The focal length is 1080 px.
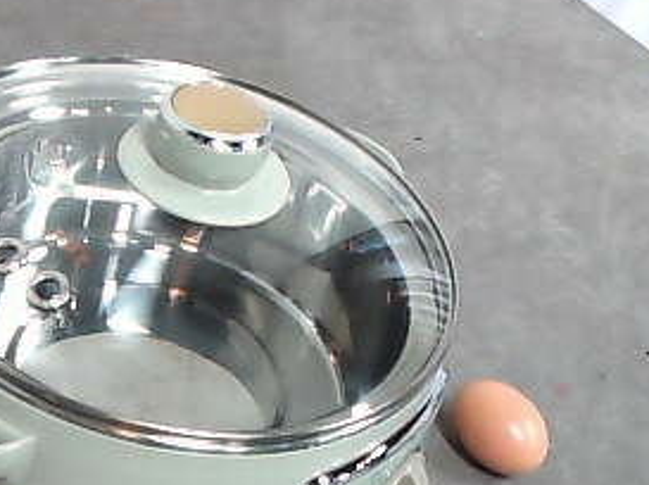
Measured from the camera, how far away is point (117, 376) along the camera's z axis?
532 mm

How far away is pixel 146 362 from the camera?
21.44 inches

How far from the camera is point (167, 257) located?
0.553 meters

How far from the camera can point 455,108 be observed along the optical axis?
2.906 ft

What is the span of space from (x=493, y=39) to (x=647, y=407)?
45.1 centimetres

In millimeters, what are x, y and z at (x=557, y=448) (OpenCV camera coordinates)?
(133, 118, 612)

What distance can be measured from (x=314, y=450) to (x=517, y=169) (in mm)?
495

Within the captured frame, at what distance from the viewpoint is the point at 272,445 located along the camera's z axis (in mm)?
372

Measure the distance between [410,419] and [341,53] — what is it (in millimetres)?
528

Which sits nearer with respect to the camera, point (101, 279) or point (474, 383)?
point (101, 279)

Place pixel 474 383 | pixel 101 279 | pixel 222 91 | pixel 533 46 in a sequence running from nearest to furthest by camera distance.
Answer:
pixel 222 91, pixel 101 279, pixel 474 383, pixel 533 46

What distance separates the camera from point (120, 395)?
0.523m

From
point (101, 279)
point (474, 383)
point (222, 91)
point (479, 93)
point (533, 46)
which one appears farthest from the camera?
point (533, 46)

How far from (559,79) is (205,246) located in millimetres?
523

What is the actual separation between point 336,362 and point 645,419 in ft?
0.746

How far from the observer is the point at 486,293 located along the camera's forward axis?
707 mm

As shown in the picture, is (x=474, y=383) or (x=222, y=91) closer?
(x=222, y=91)

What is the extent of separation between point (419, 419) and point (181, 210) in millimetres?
128

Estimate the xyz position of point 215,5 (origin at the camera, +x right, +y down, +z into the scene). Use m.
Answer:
(-0.089, -0.192, 0.905)

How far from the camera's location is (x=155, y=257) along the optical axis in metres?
0.551

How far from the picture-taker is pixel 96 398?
1.696ft

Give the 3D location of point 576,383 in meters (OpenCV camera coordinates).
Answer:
(0.155, 0.087, 0.661)

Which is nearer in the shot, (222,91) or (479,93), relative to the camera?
(222,91)
